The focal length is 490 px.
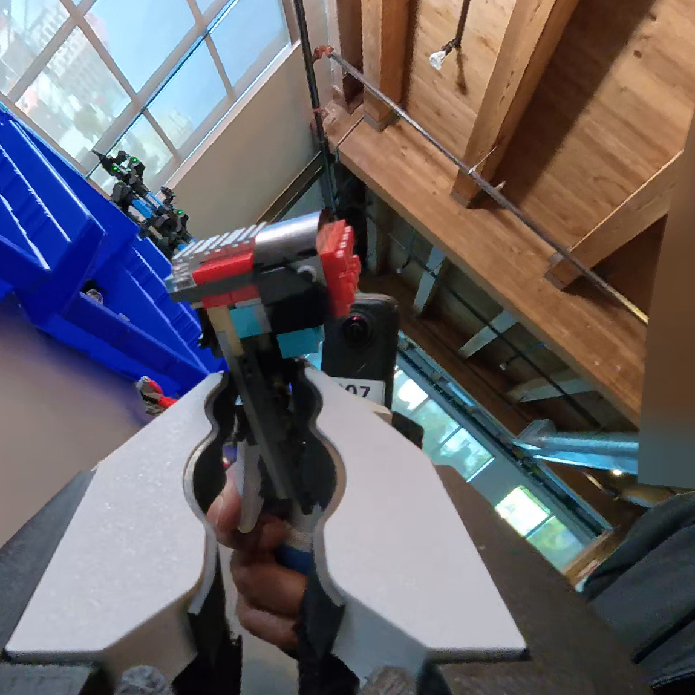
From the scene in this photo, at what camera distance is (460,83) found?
4588 millimetres

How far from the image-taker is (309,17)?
174.03 inches

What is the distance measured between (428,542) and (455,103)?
5234 mm

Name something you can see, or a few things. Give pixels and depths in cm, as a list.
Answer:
- partly built lego model (266, 295): 12.2 cm

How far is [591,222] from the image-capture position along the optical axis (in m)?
4.62

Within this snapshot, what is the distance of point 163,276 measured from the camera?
64.4 cm

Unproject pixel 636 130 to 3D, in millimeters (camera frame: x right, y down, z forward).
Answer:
(1745, -1298, 3683)

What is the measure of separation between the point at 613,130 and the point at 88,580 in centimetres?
434.7

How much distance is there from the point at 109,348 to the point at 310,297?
37.1 cm

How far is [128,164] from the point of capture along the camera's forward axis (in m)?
2.34

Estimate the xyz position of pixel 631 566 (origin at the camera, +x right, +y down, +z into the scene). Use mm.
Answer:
(186, 150, 344)

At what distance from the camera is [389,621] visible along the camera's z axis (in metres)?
0.06

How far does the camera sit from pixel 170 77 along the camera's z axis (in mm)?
3739

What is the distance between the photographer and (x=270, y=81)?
4579 millimetres
